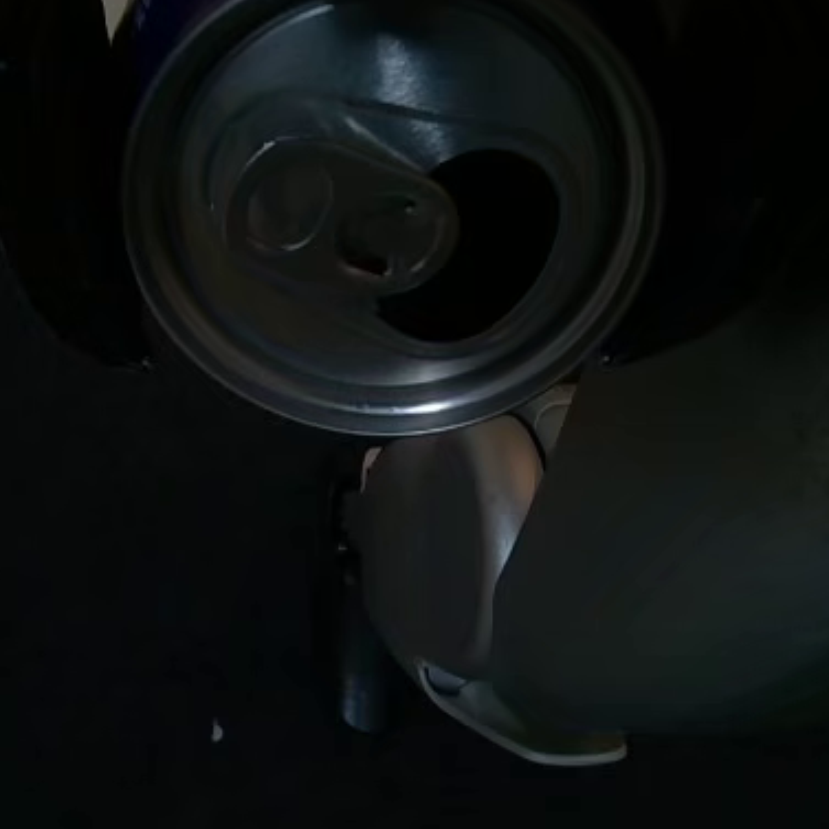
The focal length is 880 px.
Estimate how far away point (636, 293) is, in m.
0.09
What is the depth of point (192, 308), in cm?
8.6
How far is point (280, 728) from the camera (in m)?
0.54
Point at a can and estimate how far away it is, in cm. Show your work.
Pixel: (394, 185)
Edge pixels: (126, 175), (660, 175)
Size in pixels = 660 - 126 = 534 px
True size ≈ 4.7 cm
Depth = focal length × true size / size in pixels = 880 × 4.7 / 534 = 7.7 cm
